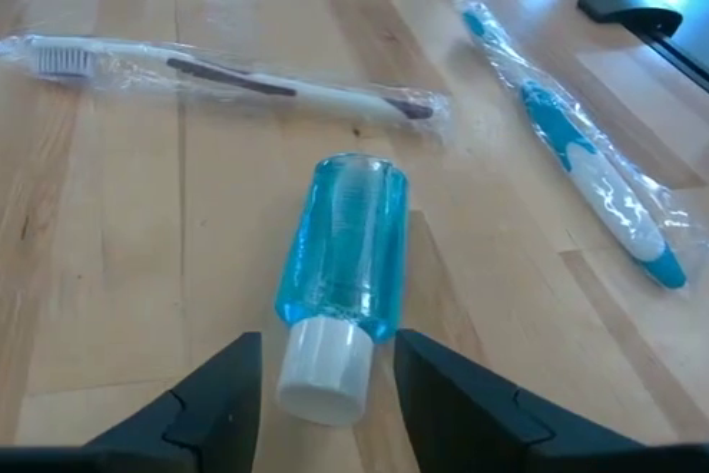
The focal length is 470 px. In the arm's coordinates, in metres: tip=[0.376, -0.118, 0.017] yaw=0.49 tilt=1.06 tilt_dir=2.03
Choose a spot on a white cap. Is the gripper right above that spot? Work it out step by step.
White cap: pixel (322, 376)
Where the gripper would land: (331, 354)
Offset right in the image: about -0.002 m
Offset up in the image: about -0.006 m
Image right, in the arm's axes = (cos(yaw), sin(yaw)) = (cos(0.49), sin(0.49)) = (0.882, 0.471)
Image up, in the arm's axes = (-sin(yaw), cos(yaw)) = (-0.471, 0.882)
Move = offset right * image right + offset up * image up = -0.002 * (0.882, 0.471) + (-0.006) * (-0.471, 0.882) = (0.001, -0.006) m
Target = tip + move = (0.376, -0.118) + (0.001, -0.006) = (0.377, -0.124) m
Distance to move = sqrt(0.001^2 + (-0.006)^2) = 0.006 m
Lined up (within 0.02 m)? 0.006 < 0.02, so yes
